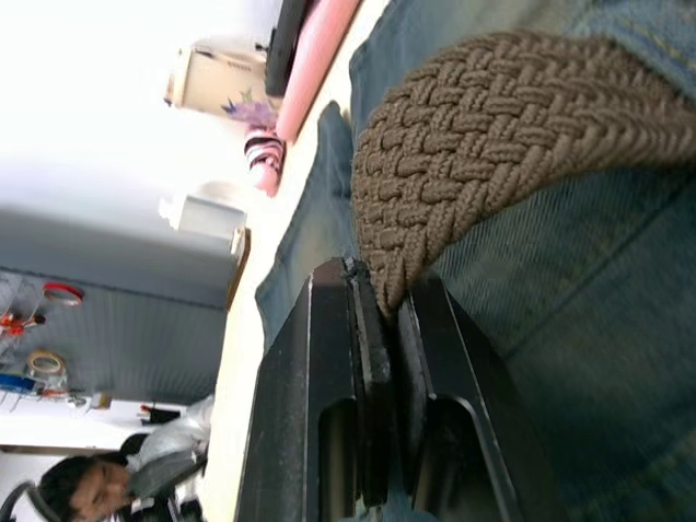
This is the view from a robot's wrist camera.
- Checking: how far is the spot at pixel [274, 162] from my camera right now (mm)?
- About 704 mm.
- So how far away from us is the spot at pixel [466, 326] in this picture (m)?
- About 0.066 m.
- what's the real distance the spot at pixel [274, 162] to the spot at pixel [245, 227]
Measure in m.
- About 0.279 m.
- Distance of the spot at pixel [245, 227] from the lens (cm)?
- About 94.8 cm.
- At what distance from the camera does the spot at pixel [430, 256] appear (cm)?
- About 6.9 cm.
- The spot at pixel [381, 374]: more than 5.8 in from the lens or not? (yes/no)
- No.
